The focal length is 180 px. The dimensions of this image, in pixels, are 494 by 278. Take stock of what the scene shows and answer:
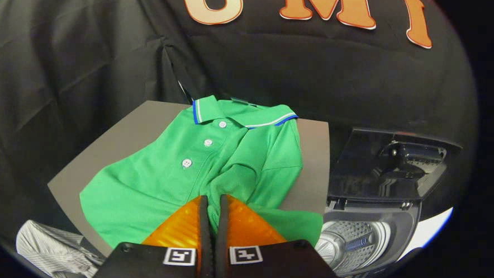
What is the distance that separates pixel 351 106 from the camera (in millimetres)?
746

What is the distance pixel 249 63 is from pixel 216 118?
2.119 ft

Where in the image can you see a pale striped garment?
(53, 250)

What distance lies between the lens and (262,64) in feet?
2.521

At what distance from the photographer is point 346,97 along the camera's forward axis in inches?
28.54

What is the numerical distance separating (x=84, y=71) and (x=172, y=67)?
49.5cm

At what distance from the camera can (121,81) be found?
0.673m

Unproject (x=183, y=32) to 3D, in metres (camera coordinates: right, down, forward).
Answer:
(-0.304, -0.631, 0.755)

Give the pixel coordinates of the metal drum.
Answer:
(349,245)

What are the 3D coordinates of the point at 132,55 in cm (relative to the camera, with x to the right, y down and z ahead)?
(-53.3, -46.5, 67.0)

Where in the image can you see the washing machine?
(402, 222)

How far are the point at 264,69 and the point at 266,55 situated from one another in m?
0.080

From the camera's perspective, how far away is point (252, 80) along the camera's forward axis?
851mm

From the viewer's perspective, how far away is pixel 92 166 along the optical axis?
0.208 metres

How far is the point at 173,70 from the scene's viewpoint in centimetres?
89.6

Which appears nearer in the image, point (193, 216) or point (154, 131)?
point (193, 216)

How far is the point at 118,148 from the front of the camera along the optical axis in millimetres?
247

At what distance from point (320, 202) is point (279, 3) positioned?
29.47 inches

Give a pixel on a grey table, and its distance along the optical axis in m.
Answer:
[120,142], 0.259 m

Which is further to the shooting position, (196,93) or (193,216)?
(196,93)

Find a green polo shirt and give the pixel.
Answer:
(198, 170)

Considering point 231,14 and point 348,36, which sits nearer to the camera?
point 348,36
